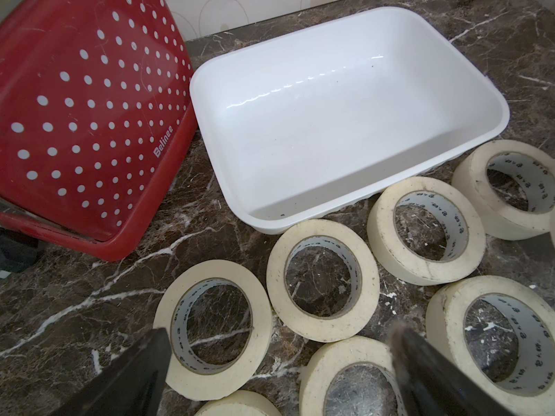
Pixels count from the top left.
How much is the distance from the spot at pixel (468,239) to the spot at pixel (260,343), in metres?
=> 0.242
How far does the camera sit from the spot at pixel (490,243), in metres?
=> 0.284
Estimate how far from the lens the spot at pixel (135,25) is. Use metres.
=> 0.222
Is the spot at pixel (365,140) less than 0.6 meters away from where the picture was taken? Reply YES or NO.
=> YES
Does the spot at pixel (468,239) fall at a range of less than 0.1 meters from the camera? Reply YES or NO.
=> NO
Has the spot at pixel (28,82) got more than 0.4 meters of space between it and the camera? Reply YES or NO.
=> NO
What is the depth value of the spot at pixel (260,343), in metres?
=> 0.219
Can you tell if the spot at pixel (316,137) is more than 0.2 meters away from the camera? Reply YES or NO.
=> YES
